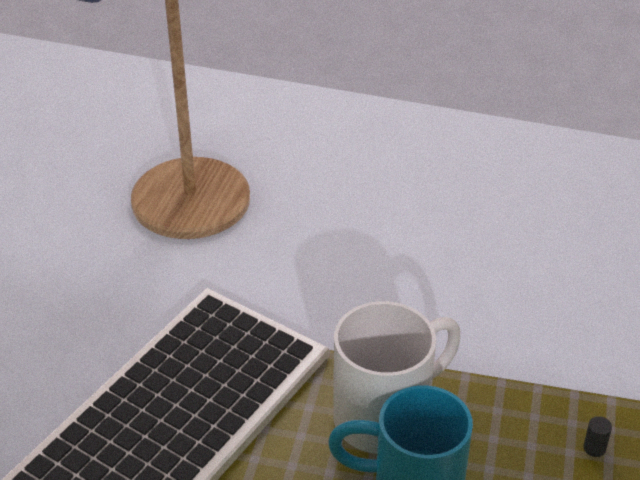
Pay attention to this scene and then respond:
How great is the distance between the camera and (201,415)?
0.908 metres

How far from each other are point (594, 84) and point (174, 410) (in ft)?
7.316

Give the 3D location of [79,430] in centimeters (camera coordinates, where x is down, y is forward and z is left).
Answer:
(14.8, 89.7, 18.7)

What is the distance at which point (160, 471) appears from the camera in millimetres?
872

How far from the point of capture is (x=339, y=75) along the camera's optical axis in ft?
9.687

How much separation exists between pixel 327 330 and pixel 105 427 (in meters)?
0.212

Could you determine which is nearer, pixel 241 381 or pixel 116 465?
pixel 116 465

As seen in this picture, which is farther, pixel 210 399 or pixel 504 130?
pixel 504 130

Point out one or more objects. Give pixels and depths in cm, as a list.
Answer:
- cap [597, 436]: 88.2 cm

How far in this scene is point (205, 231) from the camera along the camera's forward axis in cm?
108.4

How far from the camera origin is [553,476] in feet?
2.903

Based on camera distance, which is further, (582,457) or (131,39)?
(131,39)

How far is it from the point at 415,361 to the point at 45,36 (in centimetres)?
240.8

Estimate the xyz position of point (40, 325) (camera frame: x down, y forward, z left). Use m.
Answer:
(0.075, 1.006, 0.244)

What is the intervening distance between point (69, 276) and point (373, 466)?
0.355 meters

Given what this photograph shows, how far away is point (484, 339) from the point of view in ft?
3.258

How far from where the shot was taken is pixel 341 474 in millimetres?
886

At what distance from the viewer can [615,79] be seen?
9.638ft
